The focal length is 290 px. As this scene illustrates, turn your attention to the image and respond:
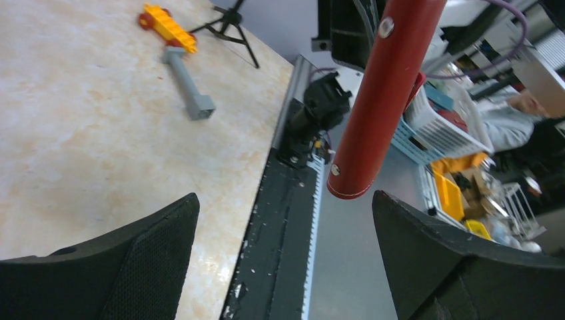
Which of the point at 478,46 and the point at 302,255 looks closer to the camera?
the point at 302,255

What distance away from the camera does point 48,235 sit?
0.969 ft

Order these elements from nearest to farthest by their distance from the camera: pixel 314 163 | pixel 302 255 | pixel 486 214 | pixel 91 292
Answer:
pixel 91 292 < pixel 302 255 < pixel 314 163 < pixel 486 214

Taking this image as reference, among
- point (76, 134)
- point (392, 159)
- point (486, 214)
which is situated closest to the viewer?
point (76, 134)

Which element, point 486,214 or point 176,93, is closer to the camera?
point 176,93

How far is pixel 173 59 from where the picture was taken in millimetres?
499

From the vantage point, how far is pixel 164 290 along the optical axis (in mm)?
105

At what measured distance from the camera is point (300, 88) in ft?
2.451

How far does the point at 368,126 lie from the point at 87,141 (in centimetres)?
37.5

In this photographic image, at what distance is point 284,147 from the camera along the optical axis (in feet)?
1.892

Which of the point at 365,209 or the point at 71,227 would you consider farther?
the point at 365,209

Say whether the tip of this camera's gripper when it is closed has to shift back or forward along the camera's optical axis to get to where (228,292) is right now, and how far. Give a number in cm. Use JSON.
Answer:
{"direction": "forward", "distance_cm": 23.0}

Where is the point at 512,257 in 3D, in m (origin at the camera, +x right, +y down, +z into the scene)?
(0.052, 0.022, 0.066)

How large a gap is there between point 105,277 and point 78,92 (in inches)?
16.43

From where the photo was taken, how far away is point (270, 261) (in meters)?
0.437

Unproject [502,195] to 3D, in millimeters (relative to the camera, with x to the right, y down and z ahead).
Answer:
(2443, 404, 3239)

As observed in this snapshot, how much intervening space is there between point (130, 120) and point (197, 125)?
0.341 ft

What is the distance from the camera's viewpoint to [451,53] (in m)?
0.511

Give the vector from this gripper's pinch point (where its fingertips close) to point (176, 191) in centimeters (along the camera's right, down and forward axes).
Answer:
(-15.5, 2.5, 25.5)

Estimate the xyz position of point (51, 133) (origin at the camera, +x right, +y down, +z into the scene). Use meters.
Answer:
(-0.284, -0.032, 0.343)

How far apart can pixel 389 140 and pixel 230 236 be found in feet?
1.099

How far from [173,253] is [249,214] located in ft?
1.149

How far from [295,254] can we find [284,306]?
82mm

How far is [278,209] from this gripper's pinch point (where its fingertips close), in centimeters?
35.5

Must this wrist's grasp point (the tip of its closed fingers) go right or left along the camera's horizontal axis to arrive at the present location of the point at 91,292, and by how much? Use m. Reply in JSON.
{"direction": "left", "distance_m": 0.045}

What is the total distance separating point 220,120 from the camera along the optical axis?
1.715ft

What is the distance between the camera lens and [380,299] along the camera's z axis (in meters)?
0.533
